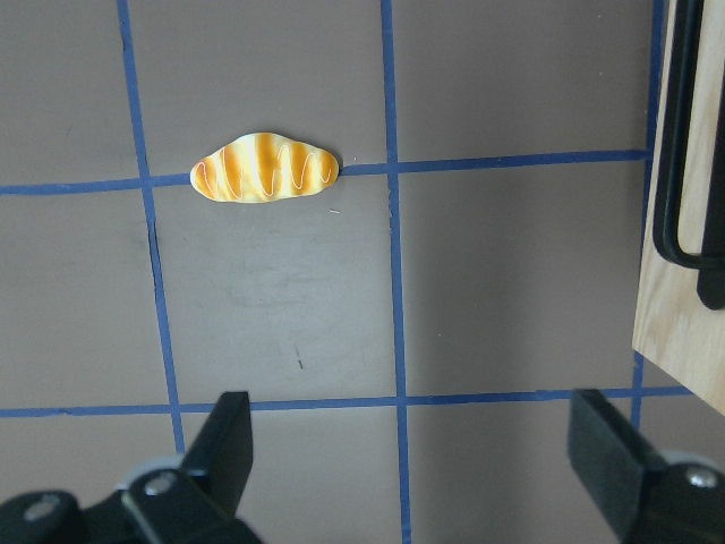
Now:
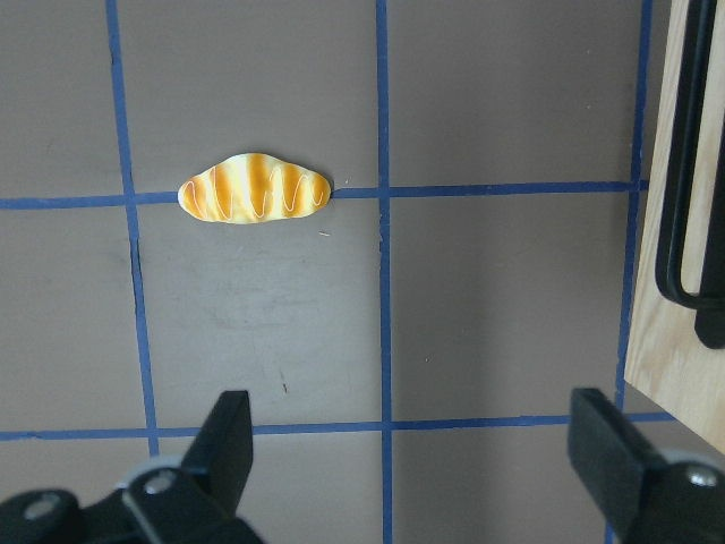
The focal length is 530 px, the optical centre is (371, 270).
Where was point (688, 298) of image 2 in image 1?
[687, 258]
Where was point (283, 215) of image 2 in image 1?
[293, 194]
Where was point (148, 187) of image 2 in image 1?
[163, 170]
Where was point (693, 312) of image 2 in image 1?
[696, 273]
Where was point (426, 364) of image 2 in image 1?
[439, 339]
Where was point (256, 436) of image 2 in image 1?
[273, 414]
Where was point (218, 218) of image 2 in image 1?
[229, 197]
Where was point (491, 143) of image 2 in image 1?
[499, 114]
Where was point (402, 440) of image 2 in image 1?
[417, 415]
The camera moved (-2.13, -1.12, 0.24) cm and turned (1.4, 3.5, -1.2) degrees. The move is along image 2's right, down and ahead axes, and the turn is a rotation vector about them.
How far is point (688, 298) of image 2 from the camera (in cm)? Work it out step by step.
Match in image 1: (687, 258)
Lens distortion: small
Corrected for the turn = (687, 258) rotated by (-1.4, -3.5, 1.2) degrees = (645, 277)
Disparity in x = 645 - 688 = -43 px
Pixels from centre = 645 - 371 = 274 px
Depth = (focal length × move right - pixels from centre × move ahead) / disparity = (530 × (-2.13) - 274 × 0.24) / (-43) = (-1128.9 - 65.76) / (-43) = -1194.66 / (-43) = 27.8 cm
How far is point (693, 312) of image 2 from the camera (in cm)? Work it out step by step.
Match in image 1: (696, 273)
Lens distortion: small
Corrected for the turn = (696, 273) rotated by (-1.4, -3.5, 1.2) degrees = (653, 292)
Disparity in x = 653 - 693 = -40 px
Pixels from centre = 653 - 371 = 282 px
Depth = (focal length × move right - pixels from centre × move ahead) / disparity = (530 × (-2.13) - 282 × 0.24) / (-40) = (-1128.9 - 67.68) / (-40) = -1196.58 / (-40) = 29.9 cm
